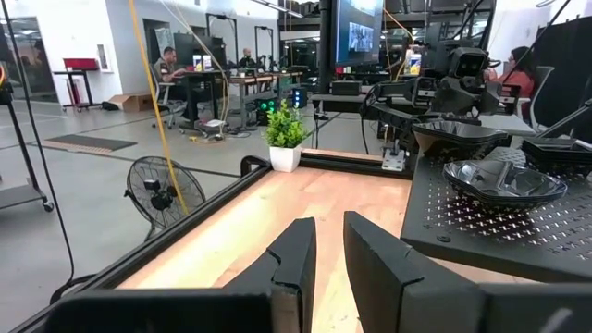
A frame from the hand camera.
the small glossy black angular dish at pixel (450, 140) forward offset from the jaw tips along the tool axis (m): 0.269
L/R of the small glossy black angular dish at pixel (450, 140) w.r.t. gripper: right
